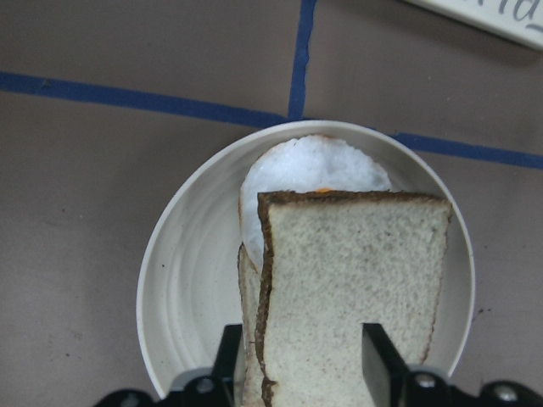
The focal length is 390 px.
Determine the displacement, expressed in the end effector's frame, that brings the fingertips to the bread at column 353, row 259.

right by 2.9 cm, up by 2.5 cm, forward by 4.5 cm

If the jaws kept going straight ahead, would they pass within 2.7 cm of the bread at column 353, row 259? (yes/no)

no

